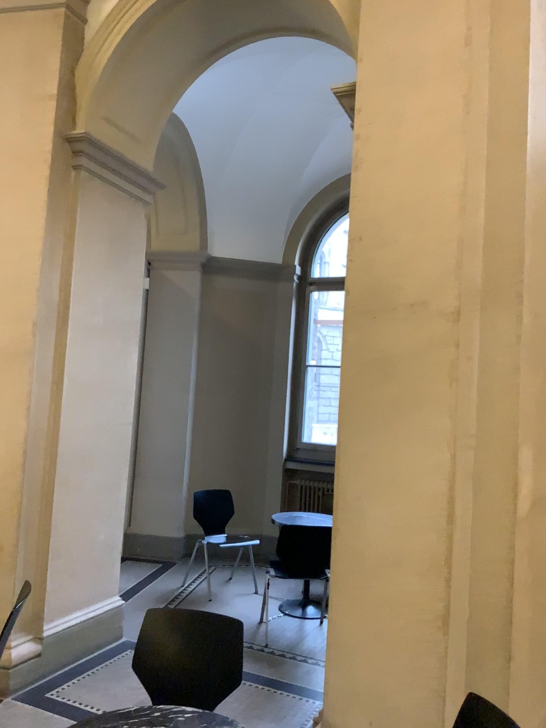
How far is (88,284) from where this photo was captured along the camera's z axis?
3846 mm

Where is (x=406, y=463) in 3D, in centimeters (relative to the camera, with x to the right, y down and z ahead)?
(54, 41, 247)

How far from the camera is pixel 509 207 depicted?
248cm

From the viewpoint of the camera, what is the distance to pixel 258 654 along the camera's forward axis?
3.91 m

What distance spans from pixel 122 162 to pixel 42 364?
1467mm

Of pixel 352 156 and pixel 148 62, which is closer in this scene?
pixel 352 156

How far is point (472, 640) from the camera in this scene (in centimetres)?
243

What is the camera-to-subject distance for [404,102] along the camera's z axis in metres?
2.65

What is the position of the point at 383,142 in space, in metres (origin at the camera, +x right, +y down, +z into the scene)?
(0.49, -0.97, 2.70)

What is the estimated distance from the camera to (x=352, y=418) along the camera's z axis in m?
2.64

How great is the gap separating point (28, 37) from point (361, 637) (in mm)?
3765

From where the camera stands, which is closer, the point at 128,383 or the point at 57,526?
the point at 57,526

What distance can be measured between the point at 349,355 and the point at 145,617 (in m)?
1.37

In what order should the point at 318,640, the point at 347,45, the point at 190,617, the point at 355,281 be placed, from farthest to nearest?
1. the point at 318,640
2. the point at 347,45
3. the point at 355,281
4. the point at 190,617

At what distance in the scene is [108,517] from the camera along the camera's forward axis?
4074 mm

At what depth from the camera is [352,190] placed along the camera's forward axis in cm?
276

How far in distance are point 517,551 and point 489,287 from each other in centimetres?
107

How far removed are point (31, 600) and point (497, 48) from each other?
12.0 feet

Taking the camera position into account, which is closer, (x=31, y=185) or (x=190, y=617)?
(x=190, y=617)

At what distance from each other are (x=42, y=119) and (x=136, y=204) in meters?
0.82

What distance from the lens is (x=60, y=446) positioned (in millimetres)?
3588

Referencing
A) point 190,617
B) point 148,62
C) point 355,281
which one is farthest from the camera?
point 148,62

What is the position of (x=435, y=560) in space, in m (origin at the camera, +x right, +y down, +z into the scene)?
(0.62, 0.77, 2.36)
